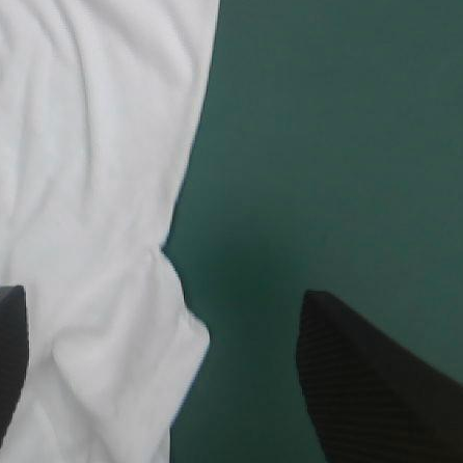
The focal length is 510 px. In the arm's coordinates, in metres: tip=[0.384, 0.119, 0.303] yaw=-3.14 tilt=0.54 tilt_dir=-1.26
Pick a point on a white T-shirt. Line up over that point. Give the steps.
White T-shirt: pixel (15, 104)
Going straight down, the gripper lands at: (216, 288)
Error right in the picture ≈ -0.146 m
Error up in the picture ≈ 0.128 m
Picture right, in the arm's axes = (cos(yaw), sin(yaw)) = (cos(-3.14), sin(-3.14)) = (-1.000, -0.002)
Picture up, in the arm's axes = (-sin(yaw), cos(yaw)) = (0.002, -1.000)
Move = error right · picture right + error up · picture up = -0.146 · (-1.000, -0.002) + 0.128 · (0.002, -1.000) = (0.146, -0.128) m
Goal = tip + move = (0.384, 0.119) + (0.146, -0.128) = (0.530, -0.009) m
Distance to move = √(0.146² + (-0.128)²) = 0.194 m
Lined up before moving (within 0.02 m)? 0.194 ≥ 0.02, so no
